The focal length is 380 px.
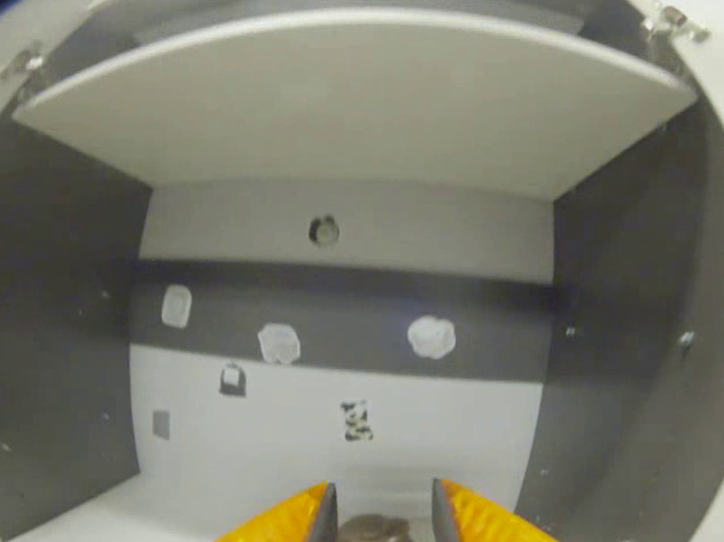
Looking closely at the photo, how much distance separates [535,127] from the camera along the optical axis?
0.237 metres

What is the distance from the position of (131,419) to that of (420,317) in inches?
15.51

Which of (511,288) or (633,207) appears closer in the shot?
(633,207)

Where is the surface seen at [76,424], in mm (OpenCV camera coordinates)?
(-312, 164, 271)

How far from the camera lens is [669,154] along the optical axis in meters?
0.161

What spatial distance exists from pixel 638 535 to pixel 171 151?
1.682 feet

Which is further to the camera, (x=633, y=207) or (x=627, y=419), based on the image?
(x=633, y=207)

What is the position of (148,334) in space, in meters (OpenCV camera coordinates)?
(-0.261, 0.076, 0.389)

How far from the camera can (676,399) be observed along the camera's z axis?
5.33 inches

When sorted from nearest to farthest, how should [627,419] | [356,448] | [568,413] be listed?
[627,419]
[568,413]
[356,448]

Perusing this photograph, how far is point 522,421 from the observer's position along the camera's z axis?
0.343 meters

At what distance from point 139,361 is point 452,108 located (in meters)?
0.447

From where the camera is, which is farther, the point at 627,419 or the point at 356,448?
the point at 356,448

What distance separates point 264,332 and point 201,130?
0.242 m

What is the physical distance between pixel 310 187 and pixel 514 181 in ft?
0.712

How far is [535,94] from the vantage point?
0.195 metres

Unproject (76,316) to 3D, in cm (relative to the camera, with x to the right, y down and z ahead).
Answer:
(-29.6, 3.7, 29.4)

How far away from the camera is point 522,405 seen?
0.346 metres

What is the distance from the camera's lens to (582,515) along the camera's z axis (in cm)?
18.9

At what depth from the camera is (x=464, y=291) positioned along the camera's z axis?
370mm

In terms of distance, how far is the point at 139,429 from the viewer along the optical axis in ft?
1.220

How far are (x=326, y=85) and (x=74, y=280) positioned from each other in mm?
309

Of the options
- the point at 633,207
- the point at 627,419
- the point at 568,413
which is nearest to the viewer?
the point at 627,419
